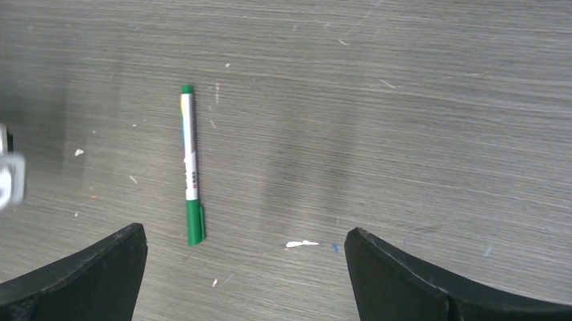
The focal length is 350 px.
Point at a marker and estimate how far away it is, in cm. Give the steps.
Position in the image: (191, 164)
Opposite edges: (187, 84), (197, 244)
Apparent span = √((197 − 187)² + (244 − 84)²) = 160 px
Actual span ≈ 14.1 cm
Depth = focal length × actual span / apparent span = 350 × 14.1 / 160 = 30.8 cm
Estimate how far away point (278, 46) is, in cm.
28.5
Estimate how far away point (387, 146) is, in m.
0.274
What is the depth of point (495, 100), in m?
0.253
